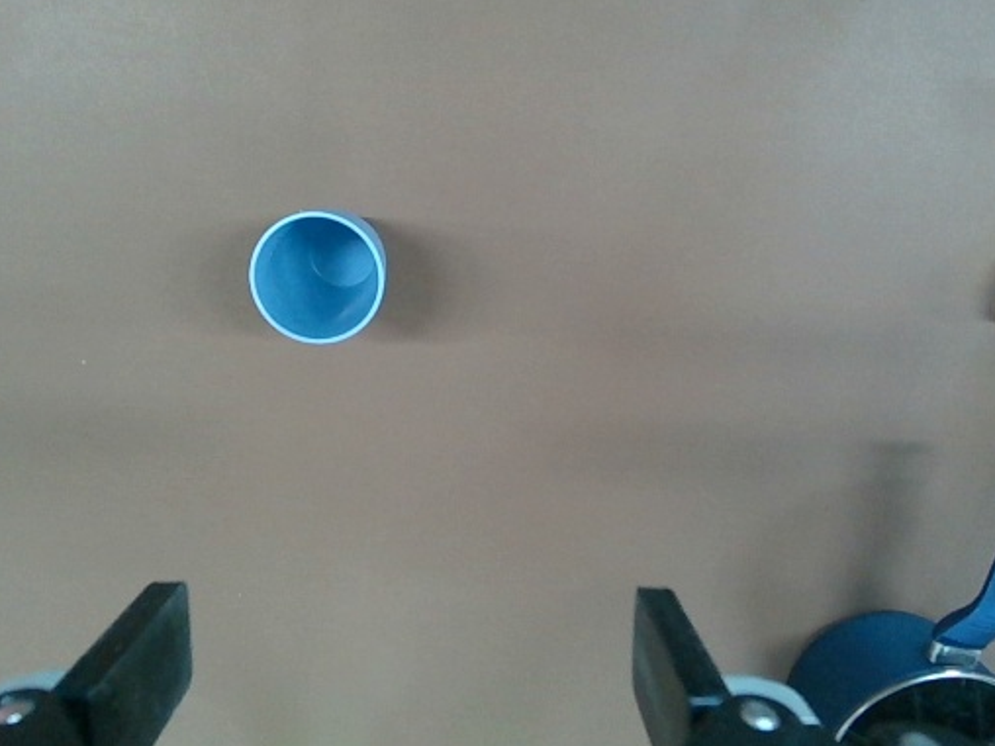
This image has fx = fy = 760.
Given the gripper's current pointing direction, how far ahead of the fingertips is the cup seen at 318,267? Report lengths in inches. 15.4 in
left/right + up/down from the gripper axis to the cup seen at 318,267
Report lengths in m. left 0.094 m, up 0.060 m
